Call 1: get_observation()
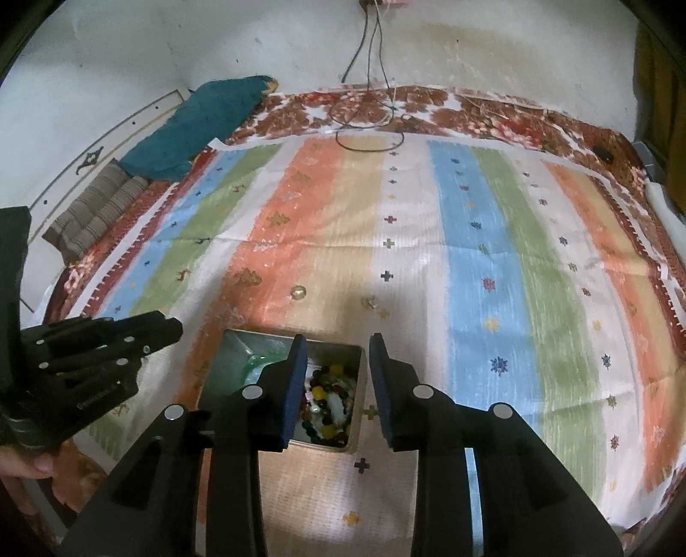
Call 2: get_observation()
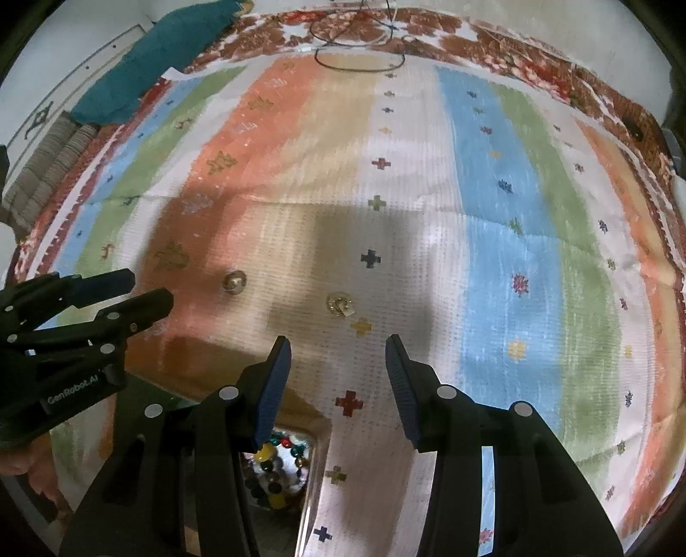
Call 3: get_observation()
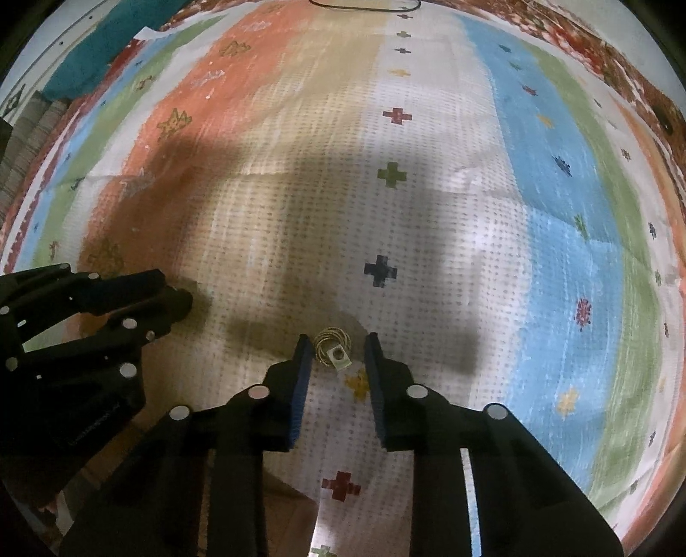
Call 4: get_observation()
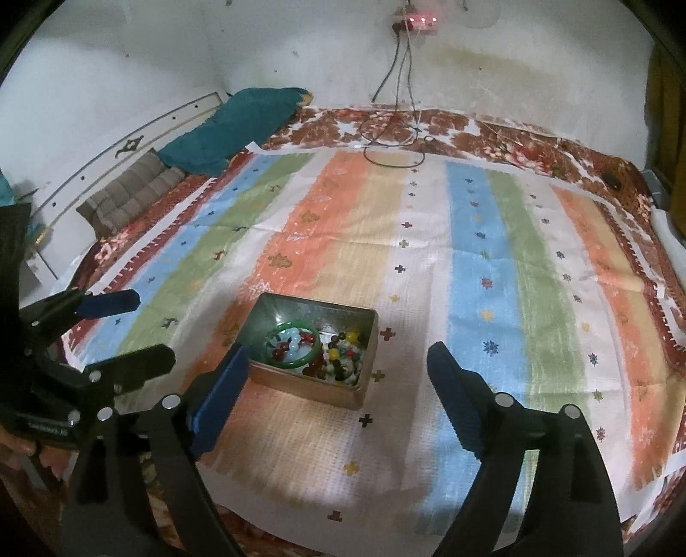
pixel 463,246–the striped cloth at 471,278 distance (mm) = 71
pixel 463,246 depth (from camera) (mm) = 414
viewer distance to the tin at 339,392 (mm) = 227
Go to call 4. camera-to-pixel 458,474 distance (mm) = 195
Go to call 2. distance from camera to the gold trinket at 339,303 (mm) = 204
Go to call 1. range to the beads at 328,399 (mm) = 245
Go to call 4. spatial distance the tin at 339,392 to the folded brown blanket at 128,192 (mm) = 891
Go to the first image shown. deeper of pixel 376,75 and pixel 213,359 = pixel 376,75
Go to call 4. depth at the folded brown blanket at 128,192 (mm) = 617
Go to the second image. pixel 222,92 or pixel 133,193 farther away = pixel 222,92
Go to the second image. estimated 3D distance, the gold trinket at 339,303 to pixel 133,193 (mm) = 332
